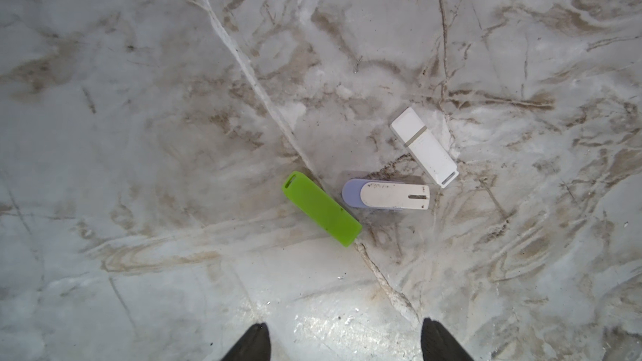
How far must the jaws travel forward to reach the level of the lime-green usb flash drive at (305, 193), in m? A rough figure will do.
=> 0.08m along the approach axis.
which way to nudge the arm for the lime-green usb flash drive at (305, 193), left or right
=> Pretty sure it's left.
